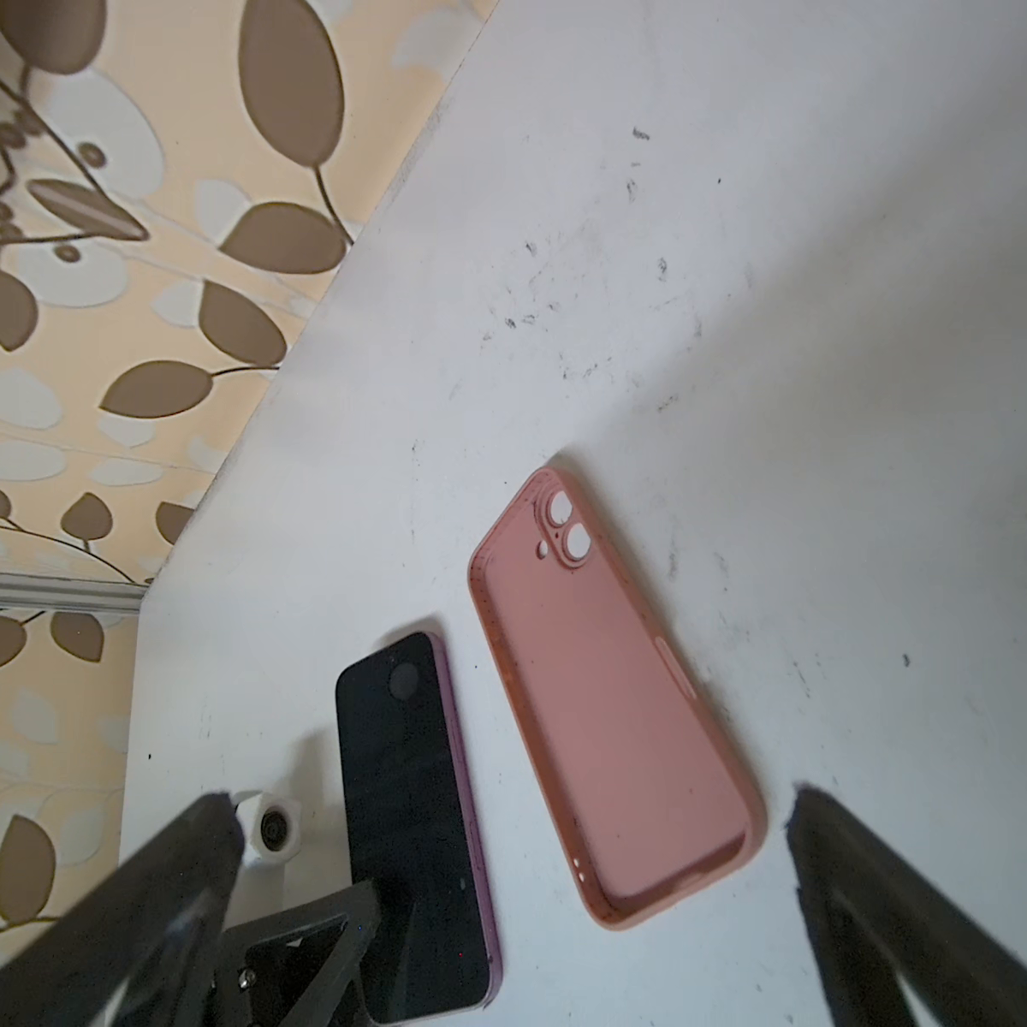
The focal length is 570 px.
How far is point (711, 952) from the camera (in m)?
0.172
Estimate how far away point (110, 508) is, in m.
0.727
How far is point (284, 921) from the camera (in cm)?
27.3
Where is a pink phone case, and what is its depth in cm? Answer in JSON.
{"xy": [648, 789], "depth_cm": 19.4}
